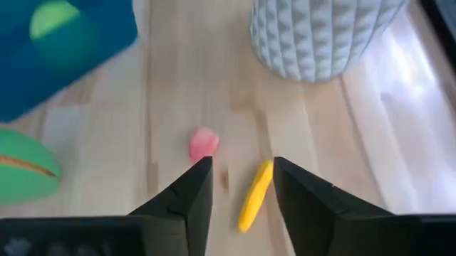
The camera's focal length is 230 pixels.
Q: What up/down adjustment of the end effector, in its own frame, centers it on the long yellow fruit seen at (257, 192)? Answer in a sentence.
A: Move 2.7 inches down.
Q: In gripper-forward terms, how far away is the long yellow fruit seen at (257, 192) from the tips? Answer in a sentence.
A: It's 2.9 inches.
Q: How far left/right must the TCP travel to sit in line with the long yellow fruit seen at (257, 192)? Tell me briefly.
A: Should be 0.7 inches right.
